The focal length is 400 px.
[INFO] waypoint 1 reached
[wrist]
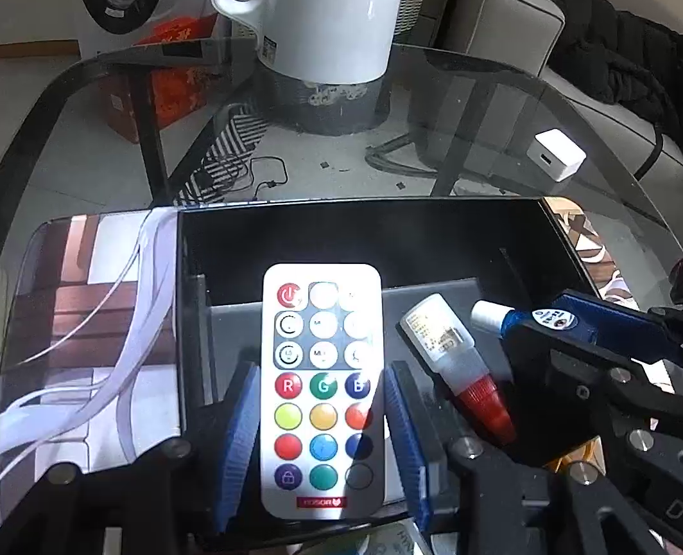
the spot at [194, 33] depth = 76.8 cm
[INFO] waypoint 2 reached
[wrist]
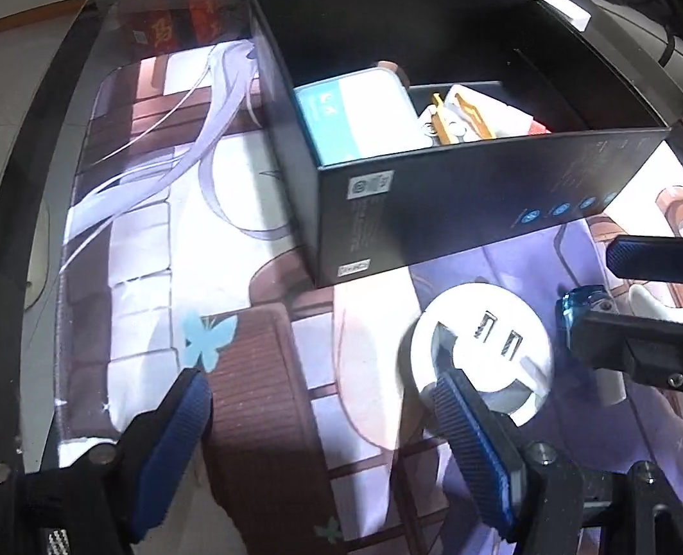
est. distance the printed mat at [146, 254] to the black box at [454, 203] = 13.3 cm
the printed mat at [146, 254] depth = 16.4 cm
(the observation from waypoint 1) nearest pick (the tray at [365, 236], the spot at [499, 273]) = the tray at [365, 236]
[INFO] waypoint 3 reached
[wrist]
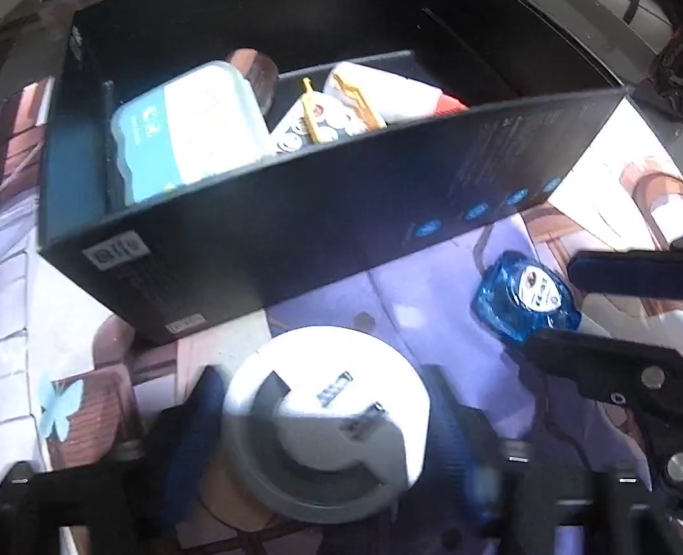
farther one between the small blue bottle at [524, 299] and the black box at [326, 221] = the small blue bottle
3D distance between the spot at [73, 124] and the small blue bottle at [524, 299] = 15.4 cm
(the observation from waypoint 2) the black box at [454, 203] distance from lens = 13.2 cm
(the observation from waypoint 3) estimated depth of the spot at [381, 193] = 9.7 cm
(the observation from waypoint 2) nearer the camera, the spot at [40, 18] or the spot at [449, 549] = the spot at [449, 549]
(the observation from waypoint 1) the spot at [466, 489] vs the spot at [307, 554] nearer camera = the spot at [466, 489]
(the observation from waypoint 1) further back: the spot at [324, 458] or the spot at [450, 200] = the spot at [450, 200]
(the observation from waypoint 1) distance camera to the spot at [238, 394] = 10.2 cm
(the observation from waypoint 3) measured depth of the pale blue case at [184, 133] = 11.6 cm
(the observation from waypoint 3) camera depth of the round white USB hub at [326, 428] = 10.4 cm
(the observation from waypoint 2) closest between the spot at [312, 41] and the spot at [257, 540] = the spot at [257, 540]
